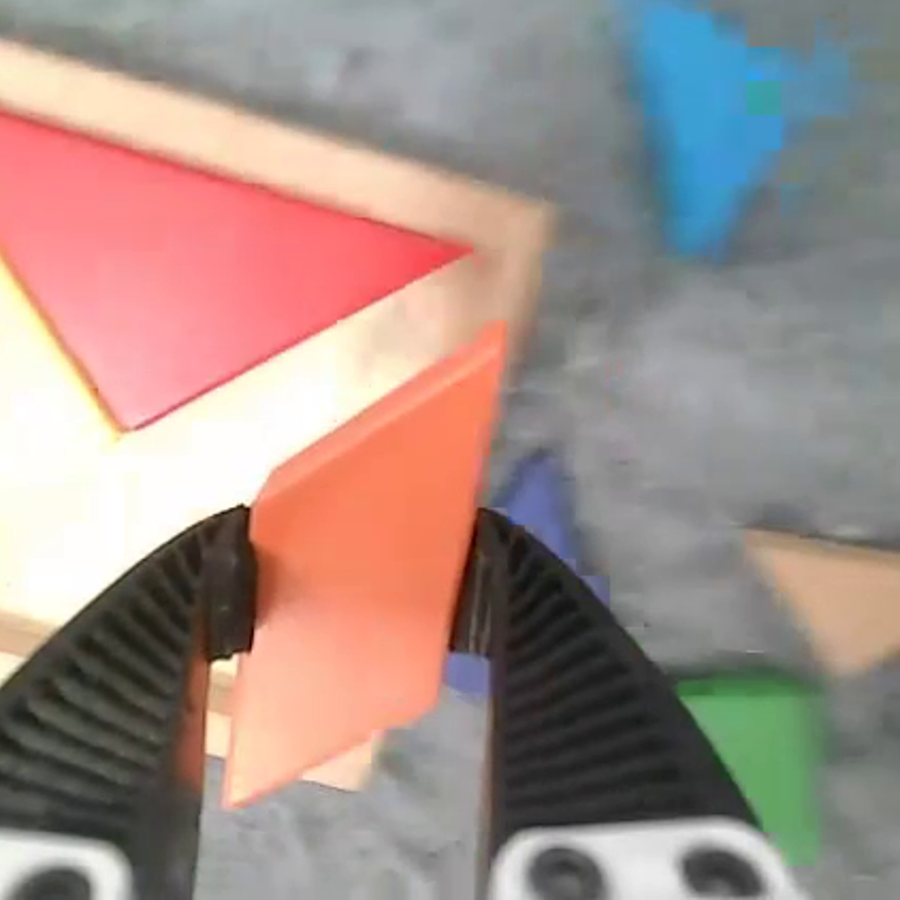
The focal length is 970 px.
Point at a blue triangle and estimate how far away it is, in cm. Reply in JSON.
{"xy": [713, 114], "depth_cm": 15.5}
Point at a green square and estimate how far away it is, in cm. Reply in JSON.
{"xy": [764, 741], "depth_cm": 18.6}
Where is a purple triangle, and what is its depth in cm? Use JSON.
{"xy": [542, 506], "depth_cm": 17.9}
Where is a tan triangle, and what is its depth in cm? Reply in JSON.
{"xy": [862, 589], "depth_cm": 17.8}
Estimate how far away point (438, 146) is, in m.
0.17
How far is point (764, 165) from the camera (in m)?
0.17
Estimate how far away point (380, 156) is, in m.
0.16
